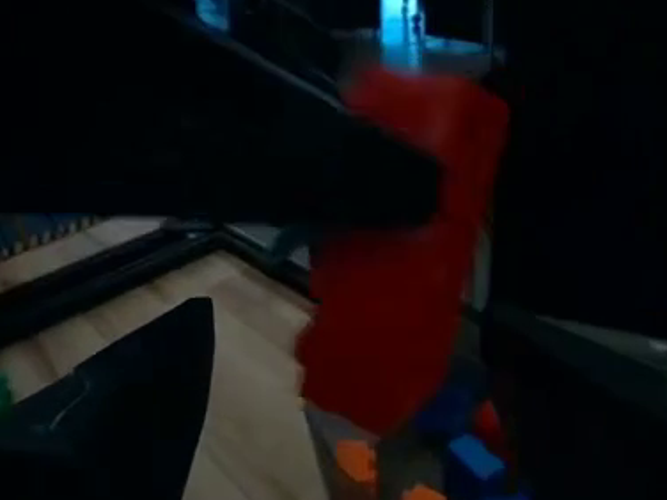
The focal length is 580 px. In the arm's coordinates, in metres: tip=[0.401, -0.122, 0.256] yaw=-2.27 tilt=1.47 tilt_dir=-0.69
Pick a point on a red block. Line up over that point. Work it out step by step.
Red block: pixel (387, 273)
Where the gripper would land: (355, 320)
Offset right in the picture ≈ 0.007 m
Offset up in the picture ≈ 0.009 m
Picture right, in the arm's axes = (cos(yaw), sin(yaw)) = (cos(-2.27), sin(-2.27)) = (-0.644, -0.765)
Picture up, in the arm's axes = (-sin(yaw), cos(yaw)) = (0.765, -0.644)
Move = offset right * picture right + offset up * picture up = 0.007 * (-0.644, -0.765) + 0.009 * (0.765, -0.644) = (0.002, -0.011) m
Target = tip + move = (0.401, -0.122) + (0.002, -0.011) = (0.403, -0.133) m
Distance to move = sqrt(0.002^2 + (-0.011)^2) = 0.011 m
Lined up already (within 0.02 m)? 0.011 < 0.02, so yes
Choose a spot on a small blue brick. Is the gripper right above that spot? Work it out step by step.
Small blue brick: pixel (474, 467)
Where the gripper would land: (355, 320)
Offset right in the picture ≈ 0.068 m
Offset up in the picture ≈ 0.158 m (measured parallel to the ground, though from here the point appears below the landing spot)
Picture right, in the arm's axes = (cos(yaw), sin(yaw)) = (cos(-2.27), sin(-2.27)) = (-0.644, -0.765)
Picture up, in the arm's axes = (-sin(yaw), cos(yaw)) = (0.765, -0.644)
Move = offset right * picture right + offset up * picture up = 0.068 * (-0.644, -0.765) + 0.158 * (0.765, -0.644) = (0.077, -0.154) m
Target = tip + move = (0.401, -0.122) + (0.077, -0.154) = (0.478, -0.276) m
Distance to move = sqrt(0.077^2 + (-0.154)^2) = 0.172 m
Lined up (within 0.02 m)? 0.172 >= 0.02, so no
